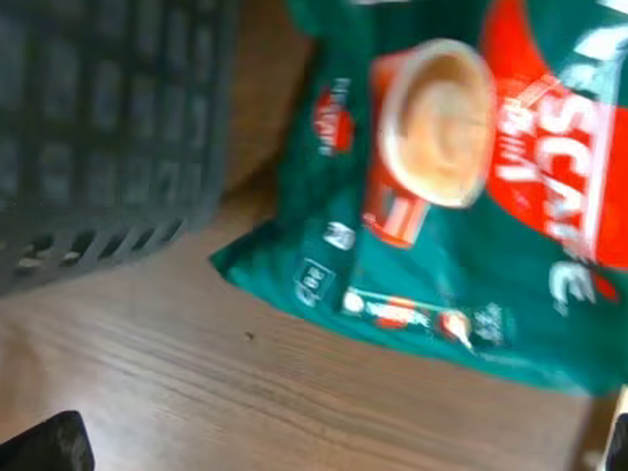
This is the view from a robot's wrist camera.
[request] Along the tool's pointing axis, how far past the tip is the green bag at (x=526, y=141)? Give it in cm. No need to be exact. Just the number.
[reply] 14
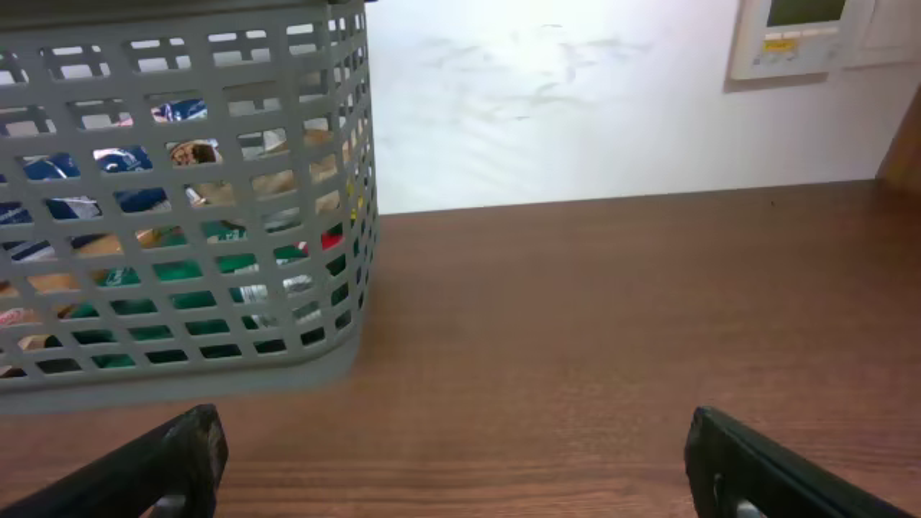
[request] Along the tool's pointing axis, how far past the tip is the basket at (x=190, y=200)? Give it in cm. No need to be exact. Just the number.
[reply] 17
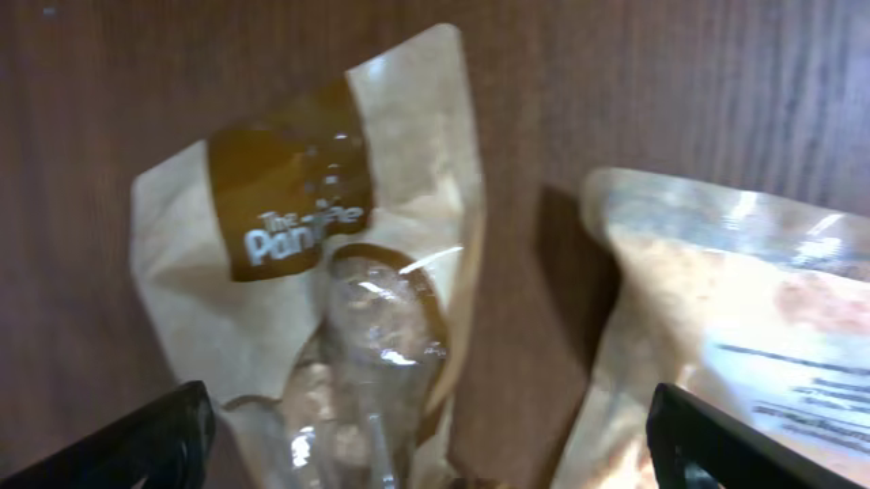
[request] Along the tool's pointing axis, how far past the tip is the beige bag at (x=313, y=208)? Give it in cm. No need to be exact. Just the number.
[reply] 9
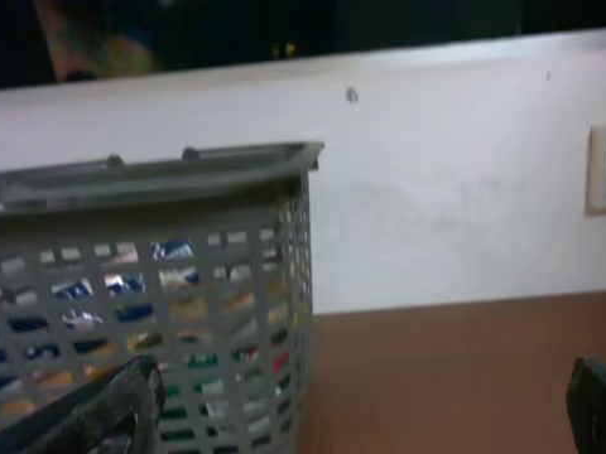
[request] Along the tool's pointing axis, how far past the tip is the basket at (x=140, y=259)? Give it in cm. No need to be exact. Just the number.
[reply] 16
